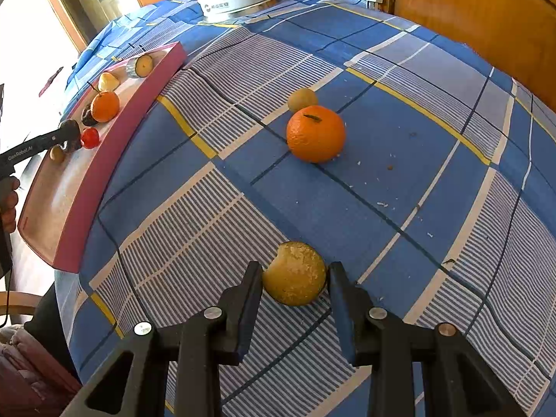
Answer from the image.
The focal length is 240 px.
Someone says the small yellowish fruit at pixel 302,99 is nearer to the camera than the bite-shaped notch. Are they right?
no
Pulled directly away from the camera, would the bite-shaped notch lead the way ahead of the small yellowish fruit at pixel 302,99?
no
